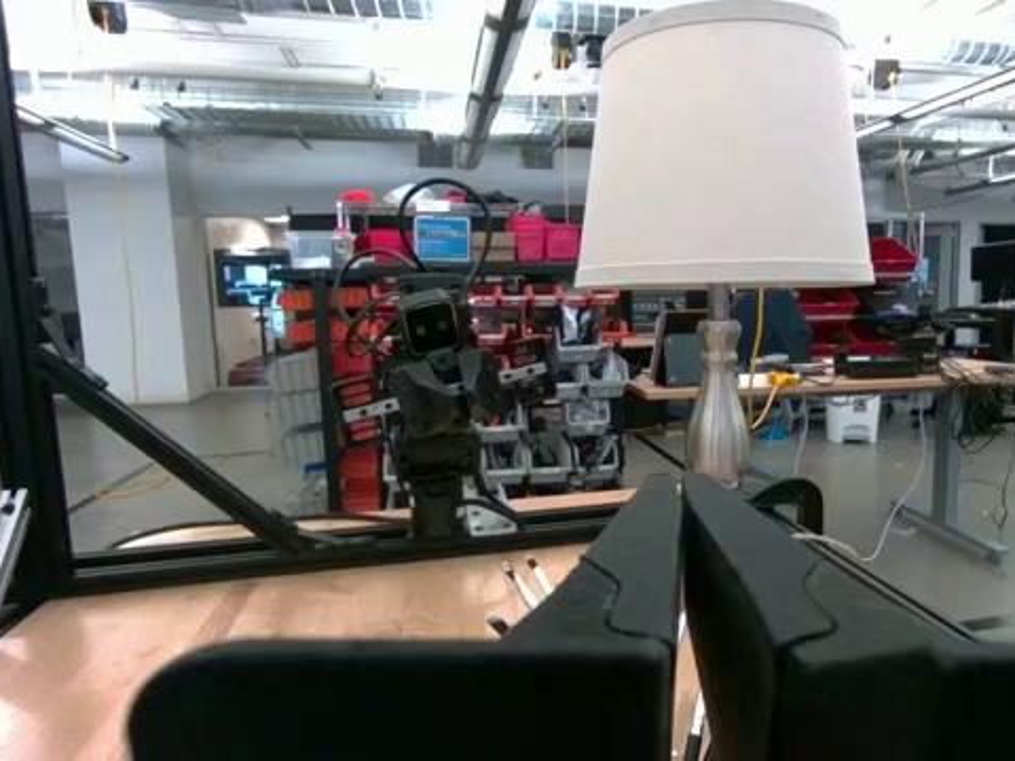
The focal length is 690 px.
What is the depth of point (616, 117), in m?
0.54
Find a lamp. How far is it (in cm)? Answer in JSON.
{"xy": [722, 208], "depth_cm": 49.4}
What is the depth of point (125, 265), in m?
4.94
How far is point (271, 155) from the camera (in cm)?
512.1
